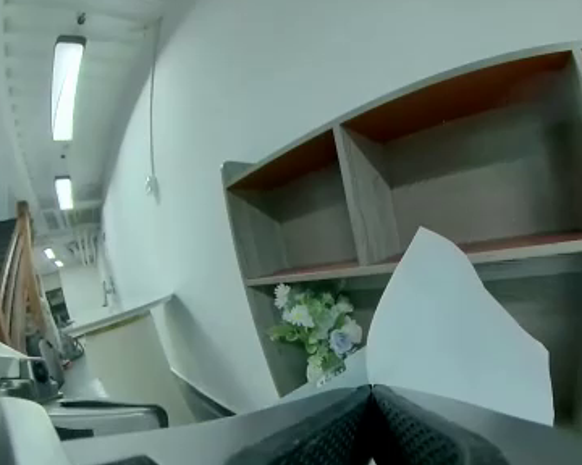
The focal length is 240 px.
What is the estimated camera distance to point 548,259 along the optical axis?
0.703 ft

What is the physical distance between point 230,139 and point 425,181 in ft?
2.042

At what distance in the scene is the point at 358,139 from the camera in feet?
1.183

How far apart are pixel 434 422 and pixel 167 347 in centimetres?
222.3

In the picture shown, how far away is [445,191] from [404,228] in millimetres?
96

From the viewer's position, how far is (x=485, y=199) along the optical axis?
29.3 centimetres

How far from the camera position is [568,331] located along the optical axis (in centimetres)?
18.8

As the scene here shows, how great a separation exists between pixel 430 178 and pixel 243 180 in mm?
365

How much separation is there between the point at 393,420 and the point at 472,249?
0.262m

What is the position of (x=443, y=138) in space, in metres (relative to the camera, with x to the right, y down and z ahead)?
(0.234, -0.165, 0.336)

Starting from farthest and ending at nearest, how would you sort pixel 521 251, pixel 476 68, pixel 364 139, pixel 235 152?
pixel 235 152 > pixel 364 139 > pixel 476 68 > pixel 521 251

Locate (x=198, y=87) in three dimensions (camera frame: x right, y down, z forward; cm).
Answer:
(-39.4, -56.7, 96.0)

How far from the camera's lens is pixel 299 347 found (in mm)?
589

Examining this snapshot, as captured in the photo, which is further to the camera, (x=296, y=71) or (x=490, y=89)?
(x=296, y=71)

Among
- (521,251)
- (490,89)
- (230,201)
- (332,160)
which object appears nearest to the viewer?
(521,251)

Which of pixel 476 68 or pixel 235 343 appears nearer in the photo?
pixel 476 68

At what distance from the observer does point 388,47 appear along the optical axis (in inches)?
15.47

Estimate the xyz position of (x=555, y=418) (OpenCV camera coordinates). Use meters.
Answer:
(0.419, 0.317, 0.171)

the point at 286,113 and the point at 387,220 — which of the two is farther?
the point at 286,113

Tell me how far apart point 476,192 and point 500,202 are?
0.042 m

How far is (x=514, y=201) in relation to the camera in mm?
260

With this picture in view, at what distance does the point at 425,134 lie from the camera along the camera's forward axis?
0.357 metres

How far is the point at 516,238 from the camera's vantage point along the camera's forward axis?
240 millimetres
